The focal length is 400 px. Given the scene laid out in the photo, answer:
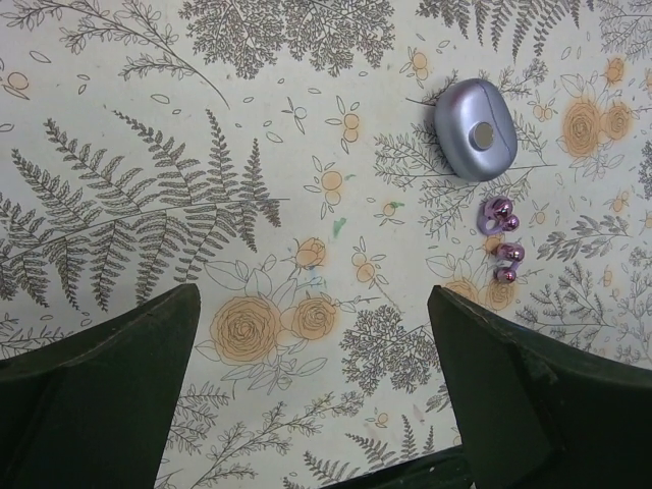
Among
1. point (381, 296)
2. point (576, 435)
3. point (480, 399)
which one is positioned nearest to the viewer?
point (576, 435)

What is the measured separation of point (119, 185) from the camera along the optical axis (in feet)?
0.637

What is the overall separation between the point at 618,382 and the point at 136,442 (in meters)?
0.106

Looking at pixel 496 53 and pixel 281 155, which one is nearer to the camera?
pixel 281 155

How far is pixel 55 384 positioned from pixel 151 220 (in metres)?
0.142

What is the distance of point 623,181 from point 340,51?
26.9cm

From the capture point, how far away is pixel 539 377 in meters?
0.078

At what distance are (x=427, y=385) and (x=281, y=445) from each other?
0.108 metres

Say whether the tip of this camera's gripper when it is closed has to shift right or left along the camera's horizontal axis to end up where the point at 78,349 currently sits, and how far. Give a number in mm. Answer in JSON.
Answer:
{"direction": "left", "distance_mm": 50}

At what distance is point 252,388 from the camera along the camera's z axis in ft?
0.762

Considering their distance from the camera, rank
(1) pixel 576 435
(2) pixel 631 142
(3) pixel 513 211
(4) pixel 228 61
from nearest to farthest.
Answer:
(1) pixel 576 435 → (4) pixel 228 61 → (3) pixel 513 211 → (2) pixel 631 142

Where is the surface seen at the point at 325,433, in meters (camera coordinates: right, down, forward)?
(0.005, 0.118, 0.254)

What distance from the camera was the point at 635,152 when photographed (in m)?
0.330

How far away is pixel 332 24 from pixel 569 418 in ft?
0.727

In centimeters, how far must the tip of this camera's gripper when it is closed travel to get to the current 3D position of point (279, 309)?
8.7

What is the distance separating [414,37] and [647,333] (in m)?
0.348

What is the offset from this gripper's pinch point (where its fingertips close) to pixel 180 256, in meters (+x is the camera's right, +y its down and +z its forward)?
(-0.070, -0.014, 0.059)

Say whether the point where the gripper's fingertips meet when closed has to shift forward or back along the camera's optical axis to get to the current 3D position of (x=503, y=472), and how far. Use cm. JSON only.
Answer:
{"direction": "back", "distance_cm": 5.7}

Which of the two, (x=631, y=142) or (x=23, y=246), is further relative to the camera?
(x=631, y=142)

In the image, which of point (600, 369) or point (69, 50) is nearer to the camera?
point (600, 369)

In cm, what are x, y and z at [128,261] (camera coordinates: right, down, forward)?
(-9.5, 0.7, 20.0)

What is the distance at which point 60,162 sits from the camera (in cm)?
18.4

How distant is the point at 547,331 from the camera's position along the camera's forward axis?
31.7cm

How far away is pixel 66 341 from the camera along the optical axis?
0.091 meters

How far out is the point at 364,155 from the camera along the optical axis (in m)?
0.240

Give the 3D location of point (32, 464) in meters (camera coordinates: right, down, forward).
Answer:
(-0.048, 0.036, 0.067)

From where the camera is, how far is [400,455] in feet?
0.915
